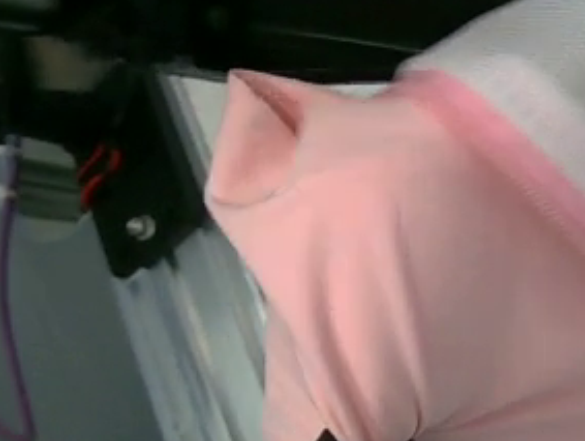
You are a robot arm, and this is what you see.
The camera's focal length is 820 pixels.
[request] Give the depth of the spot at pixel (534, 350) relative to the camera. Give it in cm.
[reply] around 15.2 cm
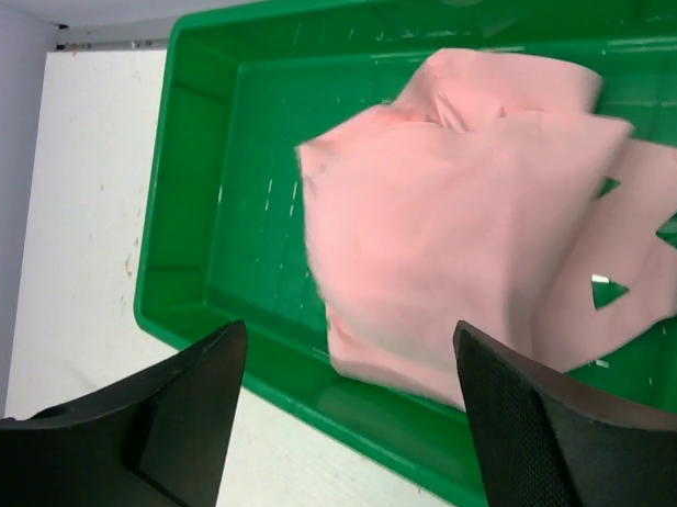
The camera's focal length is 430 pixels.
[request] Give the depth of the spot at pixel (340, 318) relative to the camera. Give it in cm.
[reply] around 27.3 cm
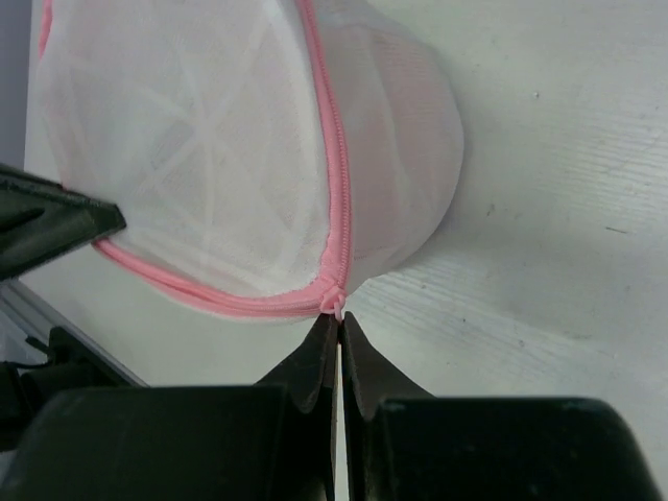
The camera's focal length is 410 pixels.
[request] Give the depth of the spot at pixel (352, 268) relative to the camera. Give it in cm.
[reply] around 13.5 cm
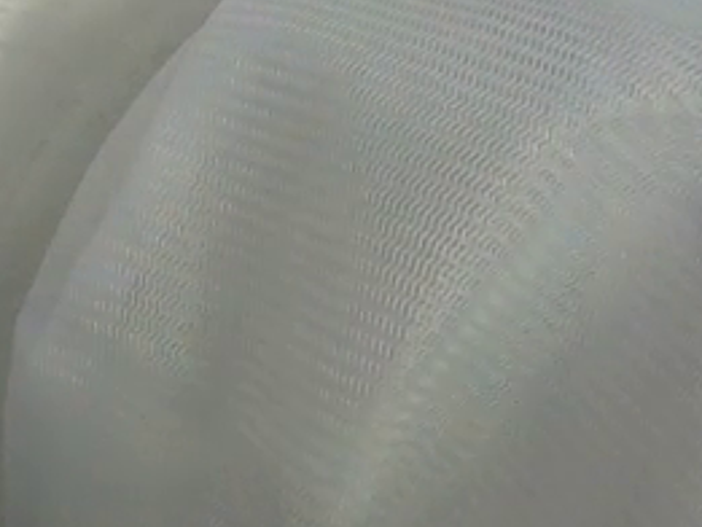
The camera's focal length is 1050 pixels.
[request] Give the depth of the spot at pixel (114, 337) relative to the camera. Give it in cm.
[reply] around 14.2 cm
